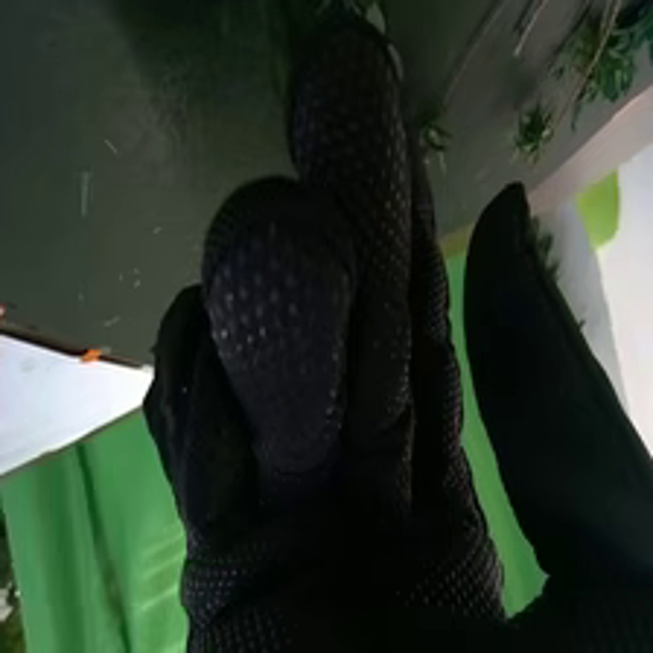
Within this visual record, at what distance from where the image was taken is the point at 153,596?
1.21 m

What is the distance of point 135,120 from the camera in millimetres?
96

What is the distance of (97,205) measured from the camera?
114 millimetres

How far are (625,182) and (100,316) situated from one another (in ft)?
10.39

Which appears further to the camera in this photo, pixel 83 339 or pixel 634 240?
pixel 634 240

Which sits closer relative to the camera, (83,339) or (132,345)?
(83,339)

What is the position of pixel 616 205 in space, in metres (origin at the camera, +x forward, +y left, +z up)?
(2.344, -2.059, 0.481)

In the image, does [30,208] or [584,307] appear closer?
[30,208]

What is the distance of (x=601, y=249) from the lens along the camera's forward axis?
2.38 metres

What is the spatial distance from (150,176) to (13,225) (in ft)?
0.14

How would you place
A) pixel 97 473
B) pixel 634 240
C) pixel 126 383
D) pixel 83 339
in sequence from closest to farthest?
pixel 83 339, pixel 126 383, pixel 97 473, pixel 634 240

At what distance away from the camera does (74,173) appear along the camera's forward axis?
101 millimetres

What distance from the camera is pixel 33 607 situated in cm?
114.0

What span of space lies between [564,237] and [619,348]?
58.8 centimetres

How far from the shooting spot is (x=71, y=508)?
3.905 ft

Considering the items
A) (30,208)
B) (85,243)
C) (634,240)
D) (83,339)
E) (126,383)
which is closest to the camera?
(30,208)

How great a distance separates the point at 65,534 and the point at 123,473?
0.720ft

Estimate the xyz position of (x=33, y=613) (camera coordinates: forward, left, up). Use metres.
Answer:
(1.138, 1.028, -0.565)

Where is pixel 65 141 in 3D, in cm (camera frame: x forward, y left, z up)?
(9.2, 7.4, 2.9)

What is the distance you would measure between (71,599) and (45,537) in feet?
0.51

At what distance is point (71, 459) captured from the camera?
3.956 ft

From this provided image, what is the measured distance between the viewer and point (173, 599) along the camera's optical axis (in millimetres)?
1216

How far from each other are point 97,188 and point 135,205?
0.01m
